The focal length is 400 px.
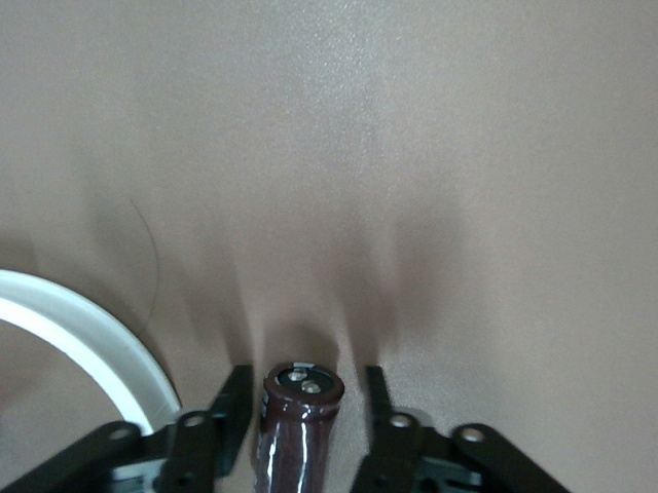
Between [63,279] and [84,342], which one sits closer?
[84,342]

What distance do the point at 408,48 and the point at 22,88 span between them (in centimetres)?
14.5

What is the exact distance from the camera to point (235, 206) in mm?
153

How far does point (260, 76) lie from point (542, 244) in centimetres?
12.3

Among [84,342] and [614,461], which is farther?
[614,461]

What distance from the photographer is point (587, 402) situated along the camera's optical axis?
160 millimetres

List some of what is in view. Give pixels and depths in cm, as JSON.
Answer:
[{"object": "brown capacitor", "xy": [297, 421], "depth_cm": 13.3}]

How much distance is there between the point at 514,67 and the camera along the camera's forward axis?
5.55 inches

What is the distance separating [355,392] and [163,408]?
3.00 inches

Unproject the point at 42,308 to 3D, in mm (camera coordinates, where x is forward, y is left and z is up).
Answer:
(144, 106, -21)

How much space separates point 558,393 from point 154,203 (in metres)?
0.178

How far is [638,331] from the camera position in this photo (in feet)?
0.507

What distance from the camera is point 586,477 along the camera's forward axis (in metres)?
0.166

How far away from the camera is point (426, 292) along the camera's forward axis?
0.155 m

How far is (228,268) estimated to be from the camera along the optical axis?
0.157 m

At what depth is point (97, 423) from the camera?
0.170 metres

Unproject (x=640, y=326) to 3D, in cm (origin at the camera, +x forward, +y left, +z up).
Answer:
(15.4, -12.0, -2.9)
